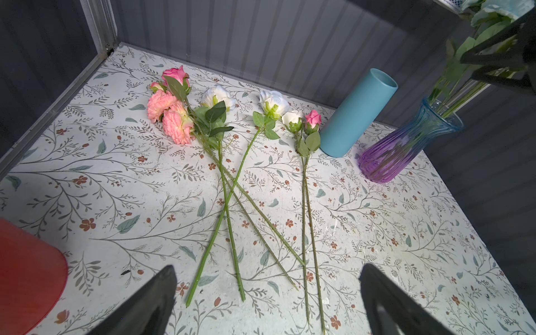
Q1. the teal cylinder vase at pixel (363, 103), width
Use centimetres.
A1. 8.5

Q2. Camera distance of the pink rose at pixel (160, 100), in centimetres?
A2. 37.9

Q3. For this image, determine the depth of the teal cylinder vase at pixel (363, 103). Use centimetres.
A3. 43.3

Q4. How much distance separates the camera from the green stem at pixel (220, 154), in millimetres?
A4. 392

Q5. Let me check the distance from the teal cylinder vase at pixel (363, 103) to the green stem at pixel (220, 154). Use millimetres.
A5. 341

